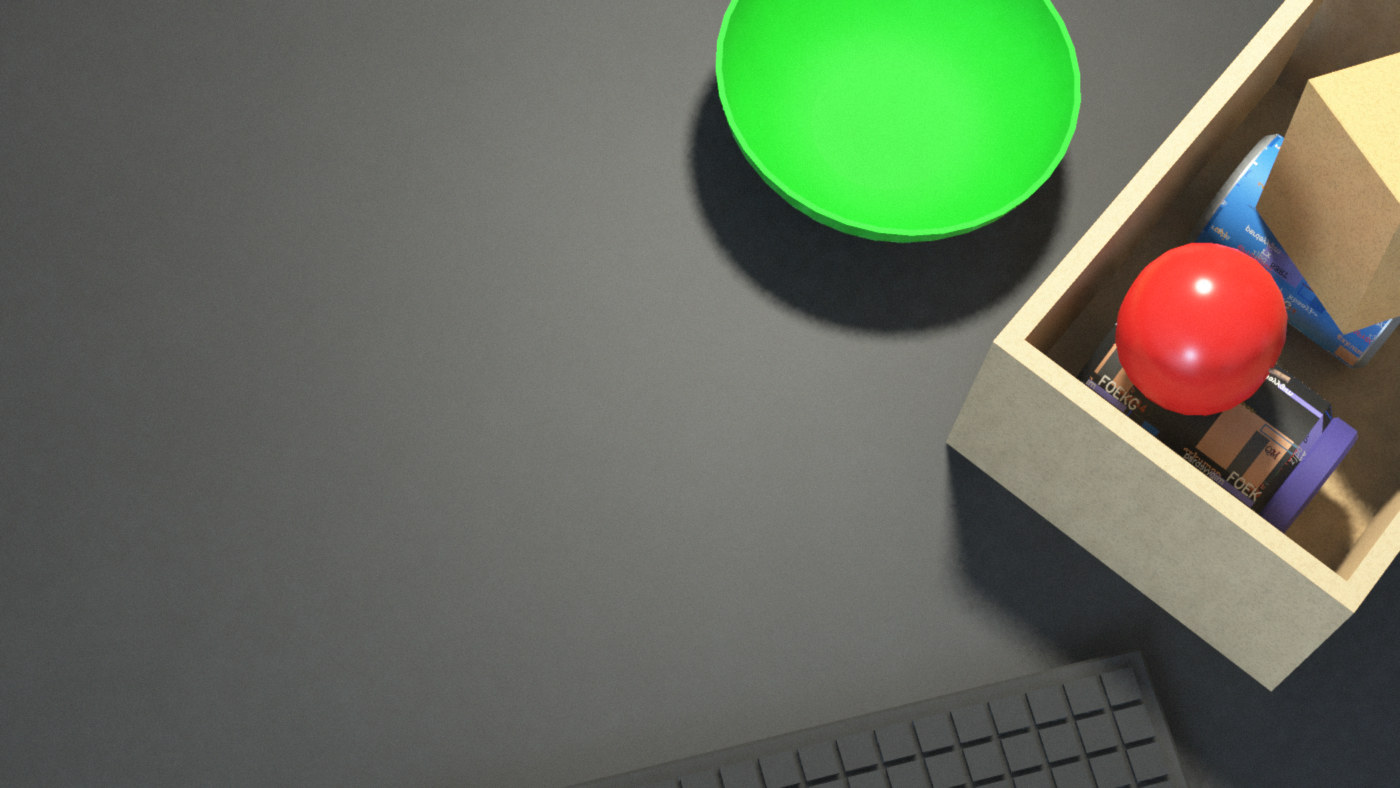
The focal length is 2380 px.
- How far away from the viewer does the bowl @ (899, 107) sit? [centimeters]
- 127 cm
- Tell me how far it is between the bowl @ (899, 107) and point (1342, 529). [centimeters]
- 32 cm
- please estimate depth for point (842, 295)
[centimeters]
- 123 cm
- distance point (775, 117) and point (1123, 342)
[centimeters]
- 26 cm
